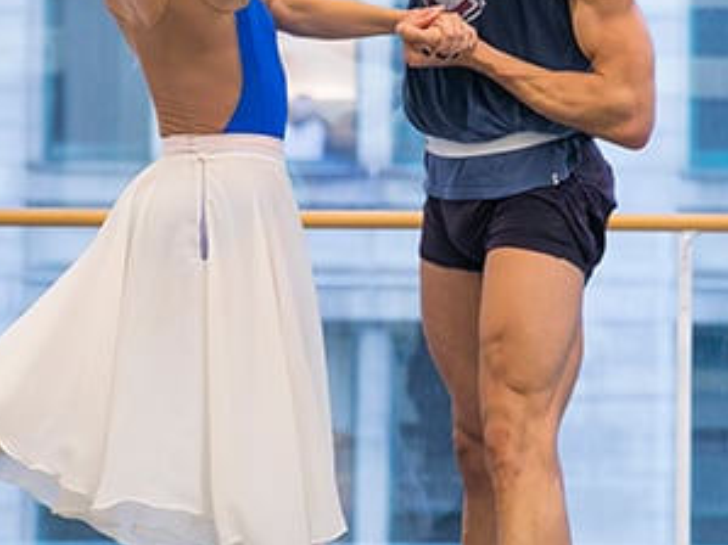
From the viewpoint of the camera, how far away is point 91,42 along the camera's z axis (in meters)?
11.0

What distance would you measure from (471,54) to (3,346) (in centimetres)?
73

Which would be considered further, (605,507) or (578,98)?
(605,507)

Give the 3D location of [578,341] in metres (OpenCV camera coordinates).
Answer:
(0.29, 0.09, 6.20)

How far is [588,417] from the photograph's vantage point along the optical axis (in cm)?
1106

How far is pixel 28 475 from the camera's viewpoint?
609 centimetres

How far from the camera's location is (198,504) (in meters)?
5.90

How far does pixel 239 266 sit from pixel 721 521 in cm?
504

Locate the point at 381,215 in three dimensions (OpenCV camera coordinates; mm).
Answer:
(34, -116, 9345)

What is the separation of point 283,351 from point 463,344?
50 cm

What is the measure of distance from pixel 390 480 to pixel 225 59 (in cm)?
469

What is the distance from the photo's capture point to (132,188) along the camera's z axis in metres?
6.22

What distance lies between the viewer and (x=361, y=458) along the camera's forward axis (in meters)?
10.7

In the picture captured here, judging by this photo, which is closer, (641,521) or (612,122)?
(612,122)

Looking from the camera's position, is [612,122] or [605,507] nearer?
[612,122]

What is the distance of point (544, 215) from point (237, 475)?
594 mm

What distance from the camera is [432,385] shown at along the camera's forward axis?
1067 cm

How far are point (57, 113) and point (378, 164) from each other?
2.55 ft

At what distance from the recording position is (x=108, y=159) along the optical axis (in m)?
11.0

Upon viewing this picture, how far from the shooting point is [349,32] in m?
6.57

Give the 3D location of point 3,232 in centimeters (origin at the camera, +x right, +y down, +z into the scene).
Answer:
(-85, -9, 1090)
